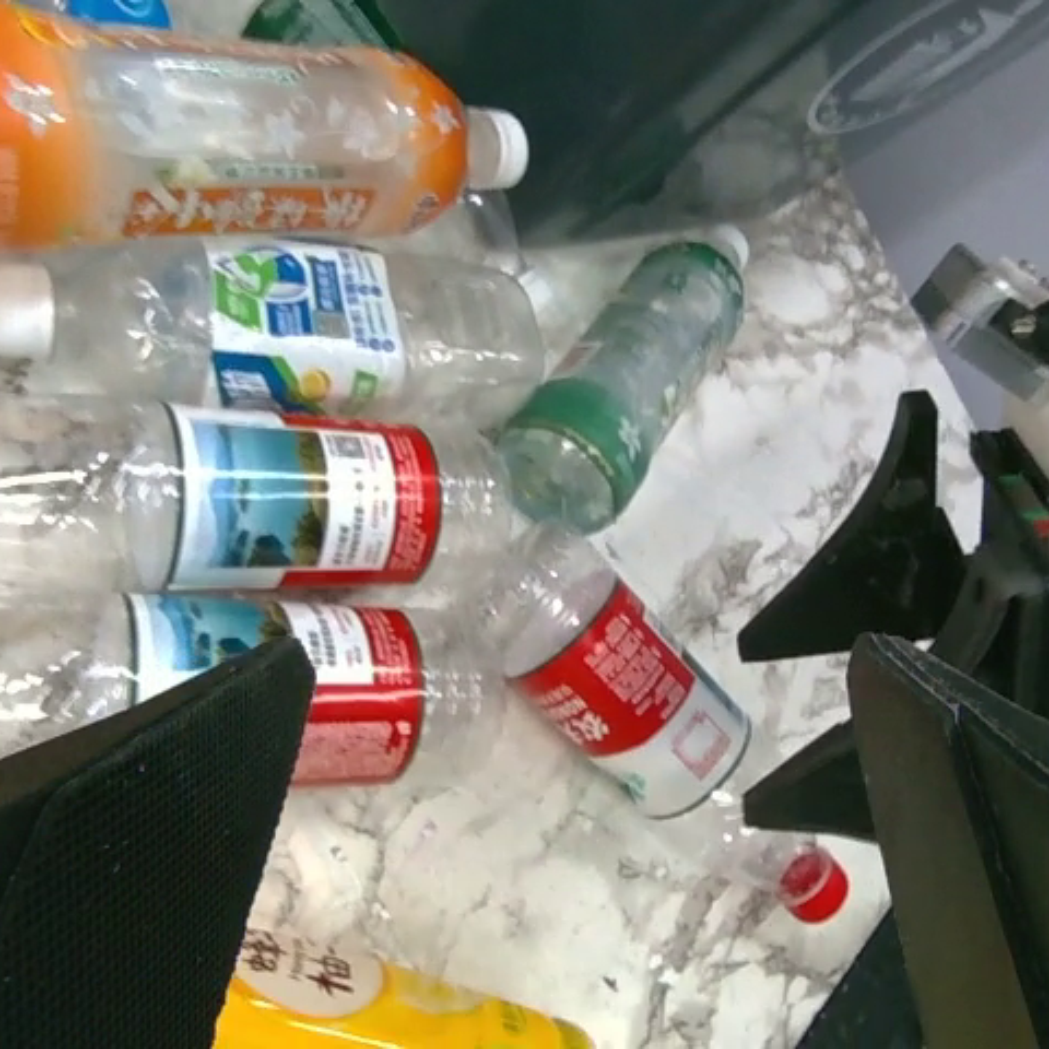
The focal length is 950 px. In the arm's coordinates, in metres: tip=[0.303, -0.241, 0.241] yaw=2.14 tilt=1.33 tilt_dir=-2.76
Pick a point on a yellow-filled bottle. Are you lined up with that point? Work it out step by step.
Yellow-filled bottle: pixel (315, 995)
Where the gripper would land, going straight down: (190, 805)
Offset right in the picture ≈ 0.031 m
Offset up in the picture ≈ -0.058 m
Picture right, in the arm's axes = (cos(yaw), sin(yaw)) = (cos(2.14), sin(2.14)) = (-0.539, 0.842)
Picture up, in the arm's axes = (-sin(yaw), cos(yaw)) = (-0.842, -0.539)
Move = offset right · picture right + offset up · picture up = 0.031 · (-0.539, 0.842) + (-0.058) · (-0.842, -0.539) = (0.032, 0.057) m
Target = tip + move = (0.303, -0.241) + (0.032, 0.057) = (0.335, -0.184) m
Distance to move = √(0.032² + 0.057²) = 0.065 m
Lined up (within 0.02 m)? 0.065 ≥ 0.02, so no
